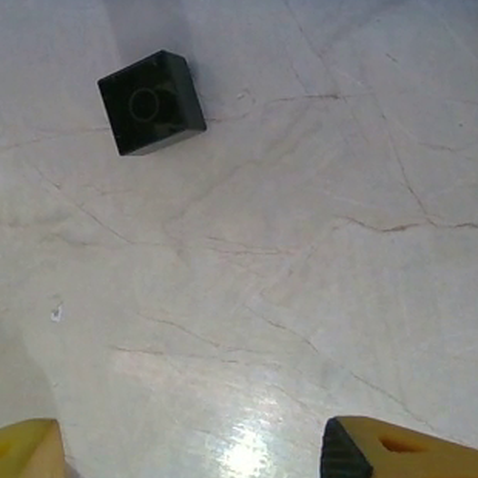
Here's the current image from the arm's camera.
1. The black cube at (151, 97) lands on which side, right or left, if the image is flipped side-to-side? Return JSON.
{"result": "right"}
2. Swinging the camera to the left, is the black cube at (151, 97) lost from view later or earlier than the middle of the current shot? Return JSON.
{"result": "later"}
